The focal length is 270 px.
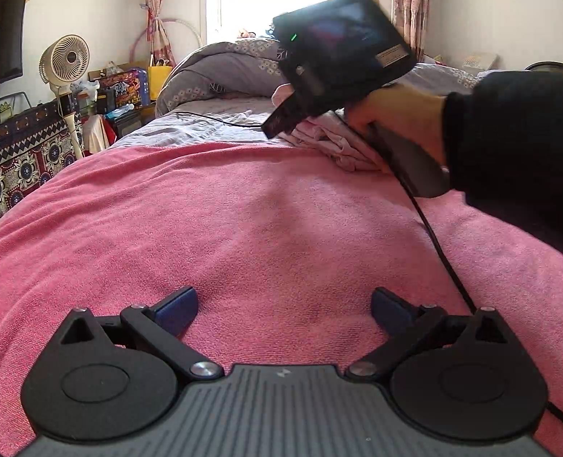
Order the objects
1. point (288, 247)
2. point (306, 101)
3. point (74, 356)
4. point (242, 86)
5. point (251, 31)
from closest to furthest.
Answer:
1. point (74, 356)
2. point (306, 101)
3. point (288, 247)
4. point (242, 86)
5. point (251, 31)

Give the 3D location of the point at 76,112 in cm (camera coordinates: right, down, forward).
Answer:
(-113.3, -63.4, 106.3)

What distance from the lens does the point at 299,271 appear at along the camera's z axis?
6.75 inches

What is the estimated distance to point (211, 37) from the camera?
6.651 feet

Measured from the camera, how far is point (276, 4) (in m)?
2.23

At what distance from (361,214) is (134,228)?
0.20 m

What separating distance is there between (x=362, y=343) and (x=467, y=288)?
0.310ft

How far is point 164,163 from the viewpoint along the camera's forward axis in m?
0.33

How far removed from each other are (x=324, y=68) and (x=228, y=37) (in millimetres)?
3087

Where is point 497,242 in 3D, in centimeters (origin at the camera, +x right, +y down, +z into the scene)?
(20.6, 1.4, 19.7)

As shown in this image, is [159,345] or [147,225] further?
[147,225]

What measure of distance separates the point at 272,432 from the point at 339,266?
14.0 cm

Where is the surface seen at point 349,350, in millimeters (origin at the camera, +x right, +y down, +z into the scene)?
(34, 61, 121)

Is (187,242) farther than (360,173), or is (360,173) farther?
(360,173)

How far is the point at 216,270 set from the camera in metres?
0.17

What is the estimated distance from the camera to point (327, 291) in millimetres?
157

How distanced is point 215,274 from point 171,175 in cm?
18.2

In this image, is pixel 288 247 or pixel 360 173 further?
pixel 360 173

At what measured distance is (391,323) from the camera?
11.2 centimetres

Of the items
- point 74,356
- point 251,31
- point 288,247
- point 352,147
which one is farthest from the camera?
point 251,31

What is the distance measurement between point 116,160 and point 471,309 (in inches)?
17.39

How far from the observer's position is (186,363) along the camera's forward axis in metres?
0.06

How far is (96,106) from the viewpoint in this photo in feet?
4.17
